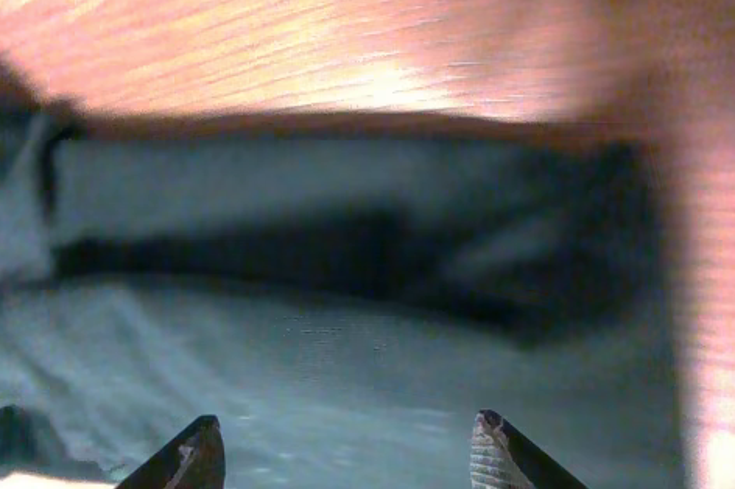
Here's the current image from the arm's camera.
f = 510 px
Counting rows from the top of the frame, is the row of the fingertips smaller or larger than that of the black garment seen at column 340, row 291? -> larger
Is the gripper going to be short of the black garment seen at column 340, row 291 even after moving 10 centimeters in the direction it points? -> no
